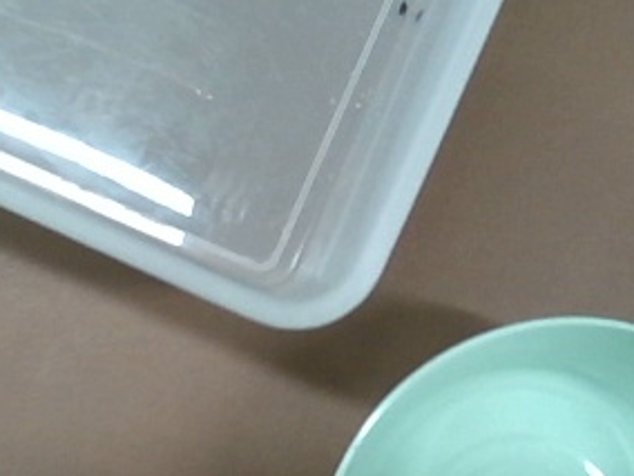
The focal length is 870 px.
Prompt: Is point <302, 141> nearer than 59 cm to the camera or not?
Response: Yes

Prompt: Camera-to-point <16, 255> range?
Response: 22.9 cm

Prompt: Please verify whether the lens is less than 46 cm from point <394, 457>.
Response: Yes

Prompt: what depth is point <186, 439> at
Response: 22.8 cm

